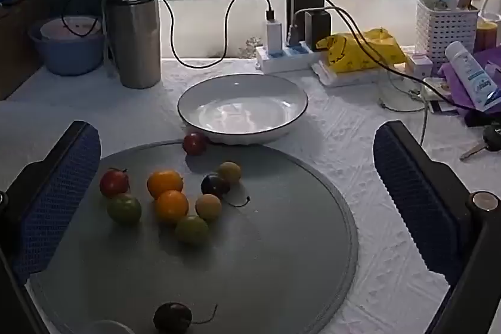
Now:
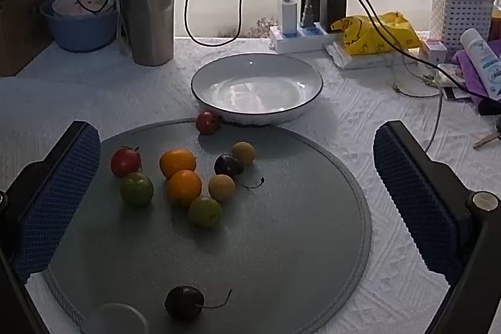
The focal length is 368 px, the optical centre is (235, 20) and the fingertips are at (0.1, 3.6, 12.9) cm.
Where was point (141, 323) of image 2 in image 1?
out of view
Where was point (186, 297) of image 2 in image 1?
[174, 313]
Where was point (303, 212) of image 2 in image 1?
[290, 228]
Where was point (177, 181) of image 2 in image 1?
[164, 201]
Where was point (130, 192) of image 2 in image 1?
[119, 212]
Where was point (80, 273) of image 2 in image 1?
[70, 290]
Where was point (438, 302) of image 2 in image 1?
[434, 306]
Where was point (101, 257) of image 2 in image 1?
[91, 275]
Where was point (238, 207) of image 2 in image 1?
[225, 225]
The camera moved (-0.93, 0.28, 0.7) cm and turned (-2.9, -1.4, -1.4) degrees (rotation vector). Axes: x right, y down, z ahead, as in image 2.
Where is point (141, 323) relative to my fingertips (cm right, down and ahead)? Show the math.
In image 1: out of view, so can't triangulate
Depth by eye ≈ 18.6 cm
Right of the camera ≈ -6.6 cm
Down from the camera ≈ 21.2 cm
Offset = (right, down, depth) - fingertips = (-6.6, 21.2, 18.6) - (0.1, 3.6, 12.9) = (-6.7, 17.6, 5.7) cm
Between the fingers? no
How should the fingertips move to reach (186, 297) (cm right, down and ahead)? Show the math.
In image 1: (174, 313)
Lens distortion: too large to triangulate
Depth by eye ≈ 19.8 cm
Right of the camera ≈ -3.3 cm
Down from the camera ≈ 19.0 cm
Offset = (right, down, depth) - fingertips = (-3.3, 19.0, 19.8) - (0.1, 3.6, 12.9) = (-3.4, 15.4, 6.9) cm
Between the fingers? no
